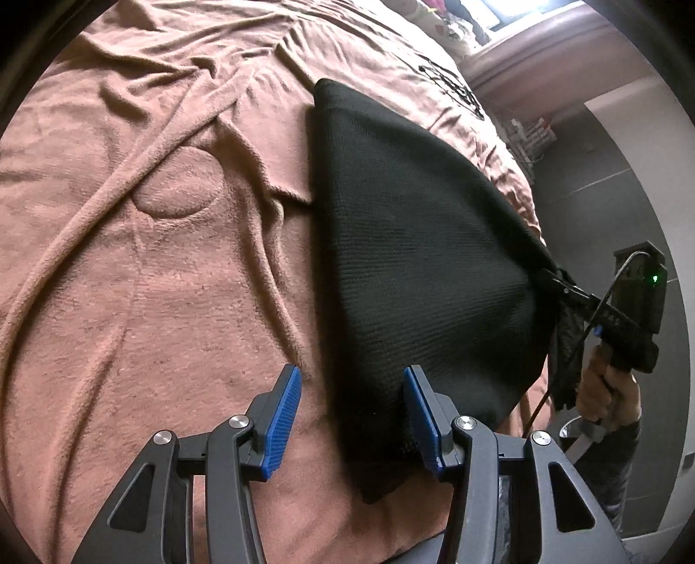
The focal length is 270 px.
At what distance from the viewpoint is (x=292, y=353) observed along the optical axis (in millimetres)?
134

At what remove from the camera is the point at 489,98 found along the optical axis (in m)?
1.06

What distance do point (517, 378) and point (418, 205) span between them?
16.7cm

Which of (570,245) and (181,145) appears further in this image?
(570,245)

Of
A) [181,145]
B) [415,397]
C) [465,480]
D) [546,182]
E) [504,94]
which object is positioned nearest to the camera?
[465,480]

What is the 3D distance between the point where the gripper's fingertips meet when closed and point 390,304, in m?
0.04

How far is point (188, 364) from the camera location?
4.02 inches

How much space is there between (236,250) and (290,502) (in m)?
0.14

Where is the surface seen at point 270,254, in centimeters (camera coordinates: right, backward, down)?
(-4.3, -13.9, -2.4)

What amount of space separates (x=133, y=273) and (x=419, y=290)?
15.1 cm

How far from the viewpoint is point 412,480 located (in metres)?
0.15

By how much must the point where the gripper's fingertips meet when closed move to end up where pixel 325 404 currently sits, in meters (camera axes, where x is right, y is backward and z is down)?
(-0.013, -0.006, 0.023)

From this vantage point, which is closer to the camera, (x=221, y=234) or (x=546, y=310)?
(x=221, y=234)

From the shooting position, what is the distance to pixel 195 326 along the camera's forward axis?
109 millimetres

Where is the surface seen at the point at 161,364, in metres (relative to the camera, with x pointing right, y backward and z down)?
(-0.083, -0.094, 0.029)

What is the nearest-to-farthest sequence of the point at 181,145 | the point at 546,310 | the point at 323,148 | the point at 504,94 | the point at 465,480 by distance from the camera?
the point at 465,480 → the point at 181,145 → the point at 323,148 → the point at 546,310 → the point at 504,94

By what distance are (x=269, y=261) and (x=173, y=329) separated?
0.205 ft

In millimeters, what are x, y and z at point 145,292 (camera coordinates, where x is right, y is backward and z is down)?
(-95, -97, -3)

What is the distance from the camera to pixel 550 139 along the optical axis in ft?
3.61

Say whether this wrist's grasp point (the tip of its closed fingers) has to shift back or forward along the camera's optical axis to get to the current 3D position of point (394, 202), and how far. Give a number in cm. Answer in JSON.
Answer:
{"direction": "forward", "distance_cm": 3.2}

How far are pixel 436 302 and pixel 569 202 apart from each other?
169.8 cm

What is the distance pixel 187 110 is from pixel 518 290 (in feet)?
0.95

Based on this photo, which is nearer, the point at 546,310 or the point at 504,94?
the point at 546,310

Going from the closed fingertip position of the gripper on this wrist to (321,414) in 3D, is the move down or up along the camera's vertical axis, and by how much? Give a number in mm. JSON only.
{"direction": "down", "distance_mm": 27}

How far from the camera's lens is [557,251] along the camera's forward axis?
3.952ft

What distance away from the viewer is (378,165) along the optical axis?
0.554 feet

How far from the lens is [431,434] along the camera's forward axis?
0.07m
